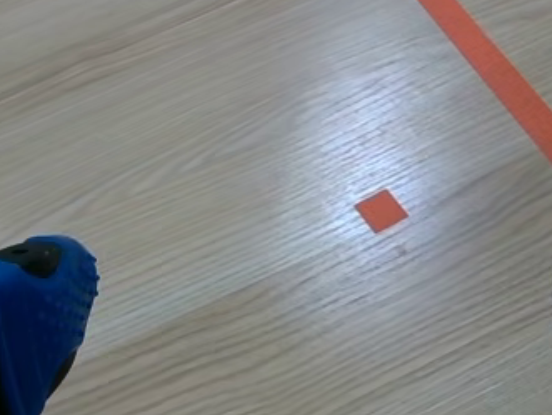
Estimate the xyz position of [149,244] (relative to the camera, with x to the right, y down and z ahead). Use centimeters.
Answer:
(-6.5, 1.9, 33.8)

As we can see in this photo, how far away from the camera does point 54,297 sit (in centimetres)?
10.1

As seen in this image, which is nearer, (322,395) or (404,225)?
(322,395)

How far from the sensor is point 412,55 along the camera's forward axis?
38.0 cm

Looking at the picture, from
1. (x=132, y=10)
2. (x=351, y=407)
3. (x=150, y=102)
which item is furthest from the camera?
(x=132, y=10)

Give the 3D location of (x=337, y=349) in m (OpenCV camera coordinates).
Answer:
(0.029, 0.066, 0.304)

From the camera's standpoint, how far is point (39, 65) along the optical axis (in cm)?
40.1

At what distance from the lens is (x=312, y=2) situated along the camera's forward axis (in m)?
0.406

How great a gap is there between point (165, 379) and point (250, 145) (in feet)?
0.437

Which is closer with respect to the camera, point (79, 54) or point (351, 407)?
point (351, 407)

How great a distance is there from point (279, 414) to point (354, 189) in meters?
0.121

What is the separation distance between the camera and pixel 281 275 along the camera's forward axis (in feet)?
1.063

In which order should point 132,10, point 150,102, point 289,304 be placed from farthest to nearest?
point 132,10
point 150,102
point 289,304

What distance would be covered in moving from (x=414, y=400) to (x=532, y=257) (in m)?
0.092

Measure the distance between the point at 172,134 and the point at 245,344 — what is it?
129 millimetres

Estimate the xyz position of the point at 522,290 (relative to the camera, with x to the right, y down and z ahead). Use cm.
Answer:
(11.7, 4.0, 31.0)

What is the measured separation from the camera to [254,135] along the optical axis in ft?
1.194

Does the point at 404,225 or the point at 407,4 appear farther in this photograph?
the point at 407,4

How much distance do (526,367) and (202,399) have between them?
0.486 feet

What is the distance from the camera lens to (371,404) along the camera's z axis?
0.291 metres

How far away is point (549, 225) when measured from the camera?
0.324 metres

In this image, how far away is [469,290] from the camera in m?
0.312

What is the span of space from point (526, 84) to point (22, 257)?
32.7 centimetres
